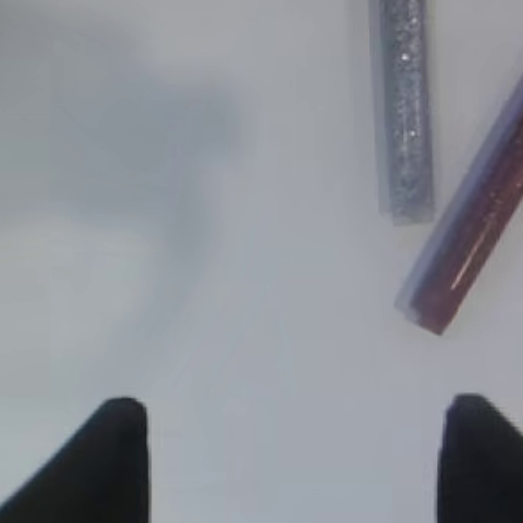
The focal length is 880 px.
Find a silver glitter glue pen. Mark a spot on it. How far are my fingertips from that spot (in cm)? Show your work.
Where the fingertips would meet: at (296, 458), depth ≈ 12.0 cm
Silver glitter glue pen: at (407, 166), depth ≈ 28.0 cm
Ahead = object depth - fingertip depth = 28.0 - 12.0 = 16.0 cm
Right of the fingertips ≈ 3.8 cm
Down from the fingertips ≈ -5.1 cm
Straight-line distance = √(ahead² + right² + down²) = √(16.0² + 3.8² + (-5.1)²) = 17.2 cm
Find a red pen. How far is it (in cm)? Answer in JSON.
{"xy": [470, 238], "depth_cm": 27.6}
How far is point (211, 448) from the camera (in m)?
0.293
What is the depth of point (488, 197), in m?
0.276
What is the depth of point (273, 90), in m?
0.281
